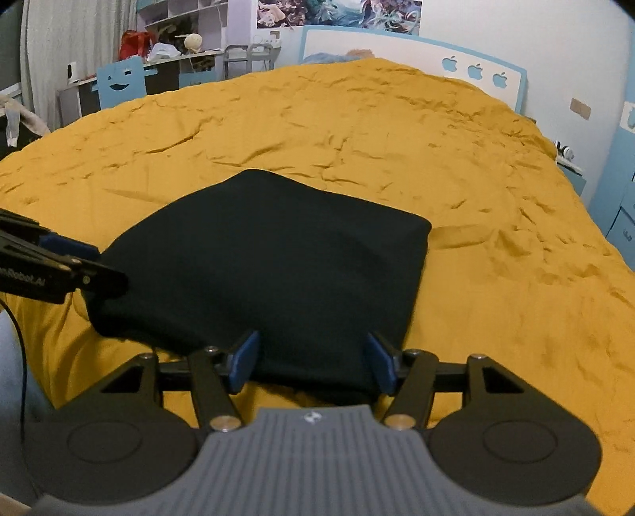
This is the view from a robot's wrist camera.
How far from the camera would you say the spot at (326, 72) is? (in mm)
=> 1206 mm
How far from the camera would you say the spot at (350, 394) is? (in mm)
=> 121 mm
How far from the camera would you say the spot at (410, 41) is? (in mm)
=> 1390 mm
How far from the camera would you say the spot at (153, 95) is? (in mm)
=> 772 mm
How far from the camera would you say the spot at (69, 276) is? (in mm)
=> 113 mm
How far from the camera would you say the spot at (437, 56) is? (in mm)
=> 1376 mm
